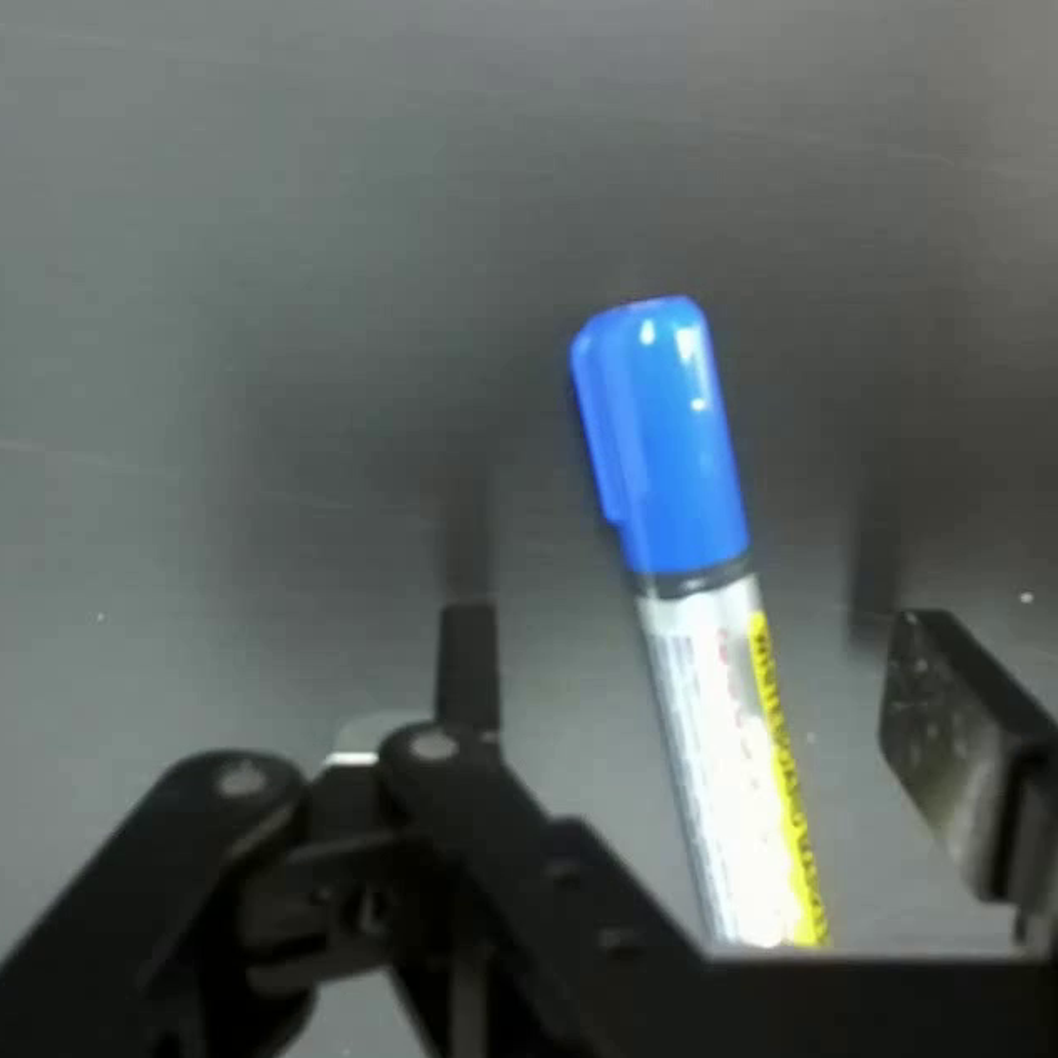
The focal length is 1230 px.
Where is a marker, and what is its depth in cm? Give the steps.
Position in the image: (704, 630)
Edge pixels: (646, 641), (764, 616)
Span in the image = √((764 - 646)² + (641 - 616)²) = 121 px
True span ≈ 1.7 cm
Distance = focal length · true span / span in the image = 1230 · 1.7 / 121 = 17.3 cm
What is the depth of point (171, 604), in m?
0.194
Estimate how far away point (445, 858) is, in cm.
10.4
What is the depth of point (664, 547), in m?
0.171
